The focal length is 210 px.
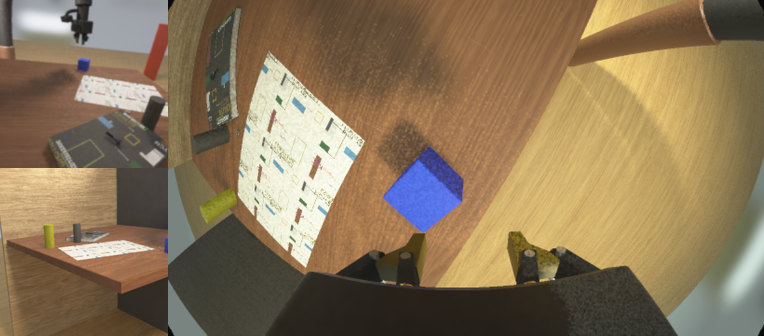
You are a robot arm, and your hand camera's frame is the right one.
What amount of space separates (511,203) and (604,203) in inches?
20.12

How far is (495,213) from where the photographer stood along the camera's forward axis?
0.923 m

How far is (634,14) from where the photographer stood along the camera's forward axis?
0.584 m

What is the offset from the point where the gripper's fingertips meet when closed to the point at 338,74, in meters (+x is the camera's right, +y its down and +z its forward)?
(-0.135, -0.137, 0.074)

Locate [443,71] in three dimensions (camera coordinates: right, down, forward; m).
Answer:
(-0.020, -0.089, 0.179)

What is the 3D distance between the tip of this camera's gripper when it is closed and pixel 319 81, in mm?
225

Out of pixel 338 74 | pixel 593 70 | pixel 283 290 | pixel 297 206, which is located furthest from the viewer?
pixel 593 70

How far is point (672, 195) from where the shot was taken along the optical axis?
0.892 meters

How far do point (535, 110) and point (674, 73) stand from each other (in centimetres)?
126.7

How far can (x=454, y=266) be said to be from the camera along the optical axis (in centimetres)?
103.7

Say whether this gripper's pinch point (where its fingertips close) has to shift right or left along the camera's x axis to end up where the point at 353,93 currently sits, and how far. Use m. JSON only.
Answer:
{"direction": "left", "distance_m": 0.116}

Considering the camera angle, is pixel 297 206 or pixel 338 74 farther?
pixel 297 206

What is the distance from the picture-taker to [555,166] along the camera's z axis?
2.776 feet

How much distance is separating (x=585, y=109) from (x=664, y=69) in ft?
2.001

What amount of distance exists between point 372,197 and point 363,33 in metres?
0.179

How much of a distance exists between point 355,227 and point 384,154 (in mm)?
112

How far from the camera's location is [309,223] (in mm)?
241

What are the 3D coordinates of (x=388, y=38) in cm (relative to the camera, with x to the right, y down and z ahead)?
(-7.5, -12.6, 16.8)

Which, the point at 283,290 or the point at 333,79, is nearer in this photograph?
the point at 333,79

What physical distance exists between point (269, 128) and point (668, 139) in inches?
60.39

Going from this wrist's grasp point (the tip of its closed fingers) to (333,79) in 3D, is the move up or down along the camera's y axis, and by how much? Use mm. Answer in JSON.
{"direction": "up", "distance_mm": 133}

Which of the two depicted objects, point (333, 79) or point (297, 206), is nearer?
point (333, 79)

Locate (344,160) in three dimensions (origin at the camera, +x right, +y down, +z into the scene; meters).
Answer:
(-0.137, -0.008, 0.209)

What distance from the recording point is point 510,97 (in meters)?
0.186

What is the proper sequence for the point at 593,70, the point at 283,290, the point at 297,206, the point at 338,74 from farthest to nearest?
the point at 593,70 → the point at 283,290 → the point at 297,206 → the point at 338,74

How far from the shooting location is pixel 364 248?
25.0cm

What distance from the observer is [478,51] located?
173 millimetres
